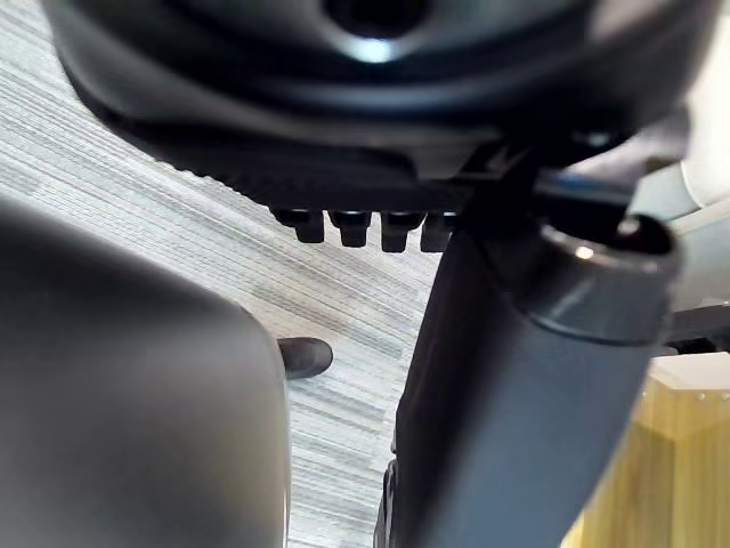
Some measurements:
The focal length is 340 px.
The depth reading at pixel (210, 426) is 4 inches.
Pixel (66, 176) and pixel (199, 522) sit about 24 inches from each other.
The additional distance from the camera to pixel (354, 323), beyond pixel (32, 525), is 21 inches.
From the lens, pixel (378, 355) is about 24 inches away.
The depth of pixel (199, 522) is 3 inches.
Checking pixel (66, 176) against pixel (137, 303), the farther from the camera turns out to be pixel (66, 176).
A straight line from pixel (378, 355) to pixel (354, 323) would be 3 inches long.
